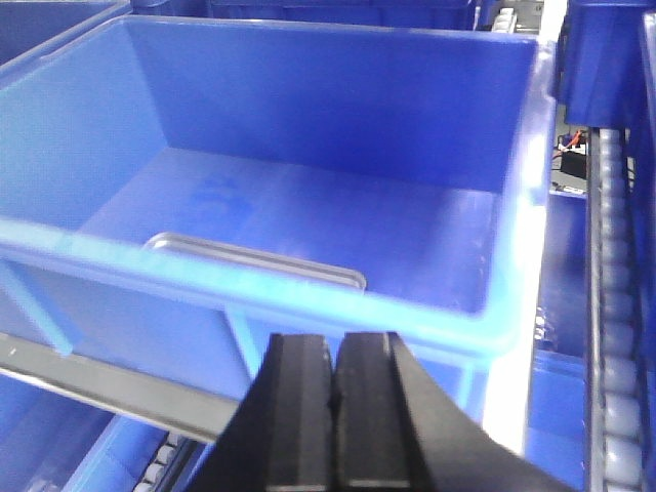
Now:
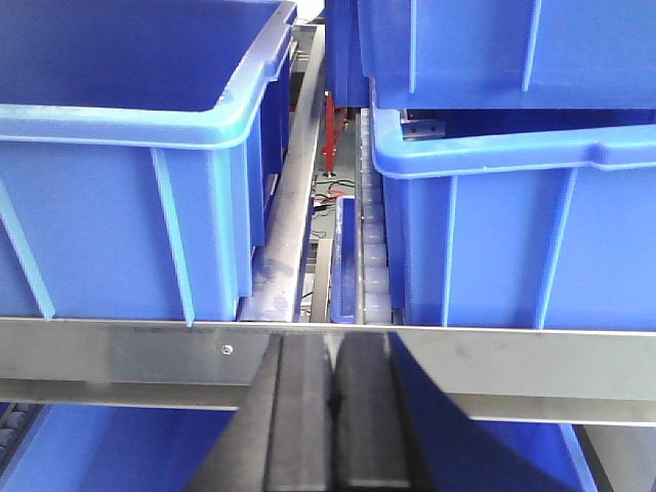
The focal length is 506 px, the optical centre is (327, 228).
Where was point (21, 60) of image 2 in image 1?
[245, 93]
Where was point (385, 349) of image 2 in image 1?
on the gripper
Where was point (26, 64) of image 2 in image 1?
[249, 97]
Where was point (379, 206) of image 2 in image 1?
[629, 296]
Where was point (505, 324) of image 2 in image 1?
out of view
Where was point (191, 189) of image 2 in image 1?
[441, 377]
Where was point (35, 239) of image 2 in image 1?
hidden
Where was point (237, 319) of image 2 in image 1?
hidden
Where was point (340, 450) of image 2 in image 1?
on the gripper
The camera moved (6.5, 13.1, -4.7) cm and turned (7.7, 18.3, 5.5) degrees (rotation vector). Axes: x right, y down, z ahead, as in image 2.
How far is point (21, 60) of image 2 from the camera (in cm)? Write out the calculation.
Match in image 1: (245, 93)
Lens distortion: small
With the camera's turn undone = (245, 93) rotated by (-7.7, -18.3, -5.5) degrees = (57, 170)
Parallax in y = 170 − 60 = 110 px
Pixels from centre = 170 − 228 = -58 px
Depth = (focal length × move down − pixels from centre × move ahead) / parallax = (506 × 13.1 − (-58) × (-4.7)) / 110 = (6628.6 − 272.6) / 110 = 6356 / 110 = 57.8 cm
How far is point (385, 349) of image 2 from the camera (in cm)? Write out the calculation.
Match in image 1: it moves with the camera, so can't triangulate
Depth by eye ≈ 10.4 cm
